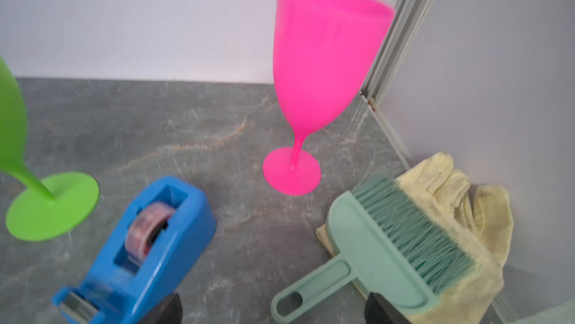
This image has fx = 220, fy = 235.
1. Suppose the gripper extends 30 millimetres forward. Do the fingertips end up beyond the point level with the small blue tape dispenser? Yes or no?
no
2. If the gripper wants to steer clear of the small blue tape dispenser, which way should it move laterally?
right
